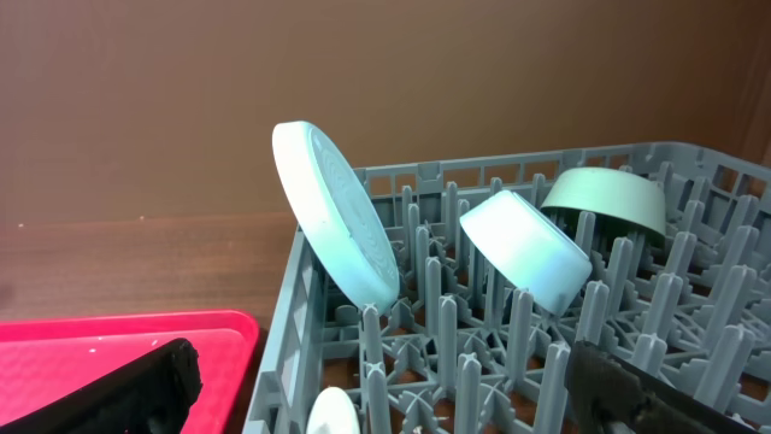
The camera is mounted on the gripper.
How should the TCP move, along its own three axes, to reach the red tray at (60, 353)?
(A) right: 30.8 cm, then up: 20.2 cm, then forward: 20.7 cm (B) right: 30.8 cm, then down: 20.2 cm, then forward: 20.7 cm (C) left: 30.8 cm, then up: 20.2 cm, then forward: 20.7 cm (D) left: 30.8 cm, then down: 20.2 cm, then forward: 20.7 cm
(D) left: 30.8 cm, then down: 20.2 cm, then forward: 20.7 cm

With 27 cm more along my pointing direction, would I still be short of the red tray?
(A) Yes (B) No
(B) No

